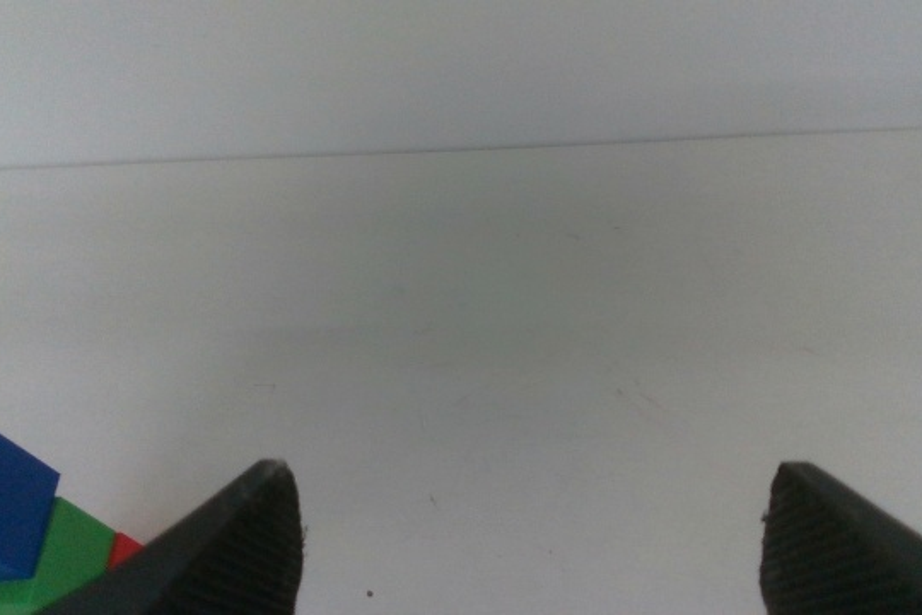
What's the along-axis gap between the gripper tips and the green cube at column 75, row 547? 20.2 cm
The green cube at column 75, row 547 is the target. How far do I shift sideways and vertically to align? 20.2 cm left, 16.0 cm down
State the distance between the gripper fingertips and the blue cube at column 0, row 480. 30.6 cm
